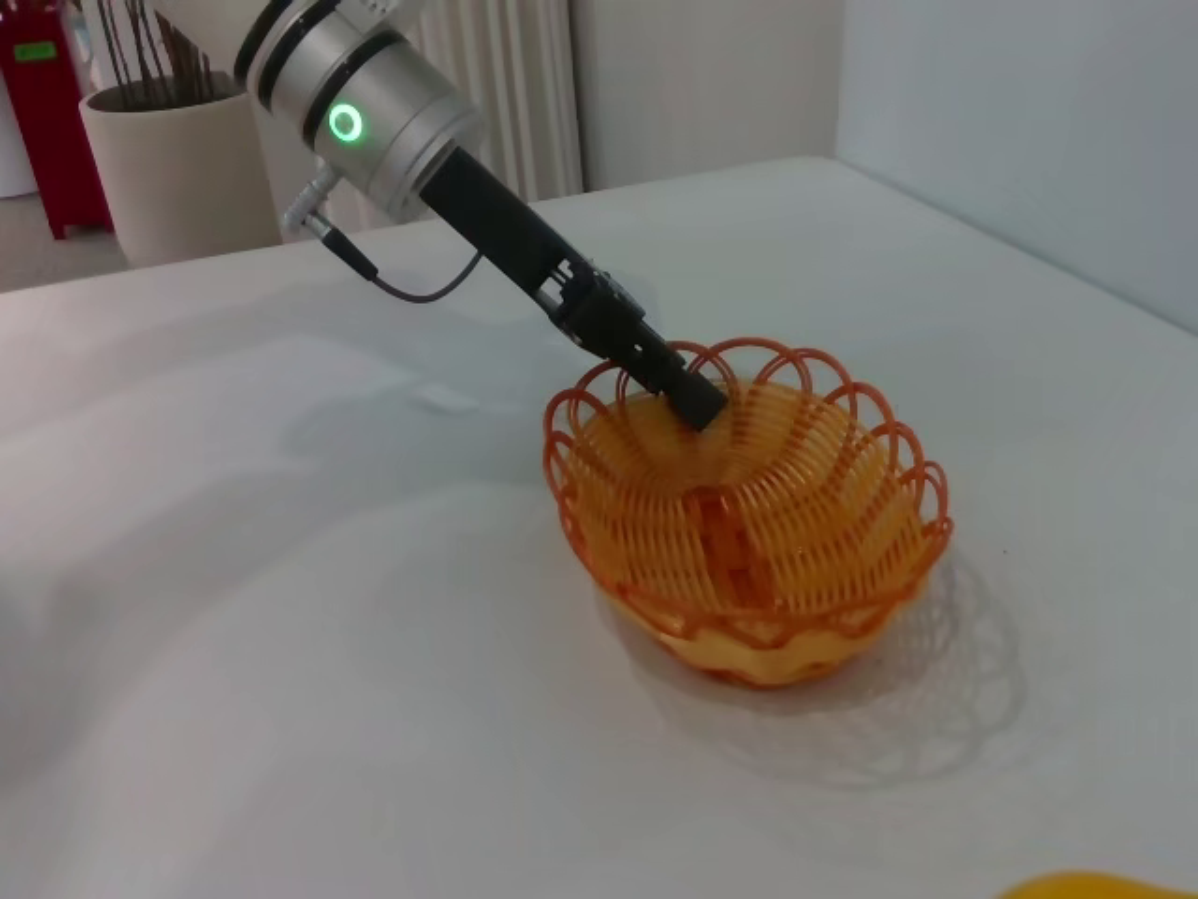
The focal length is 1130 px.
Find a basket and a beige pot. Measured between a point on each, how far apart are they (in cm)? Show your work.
Basket: pixel (762, 542), depth ≈ 40.4 cm
Beige pot: pixel (180, 169), depth ≈ 192.6 cm
Gap across the image ≈ 93.0 cm
Depth gap = 192.6 − 40.4 = 152.2 cm
Straight-line distance = √(gap across the image² + depth gap²) = √(93.0² + 152.2²) = 178.4 cm
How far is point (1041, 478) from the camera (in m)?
0.43
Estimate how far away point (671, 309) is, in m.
0.60
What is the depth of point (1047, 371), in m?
0.51
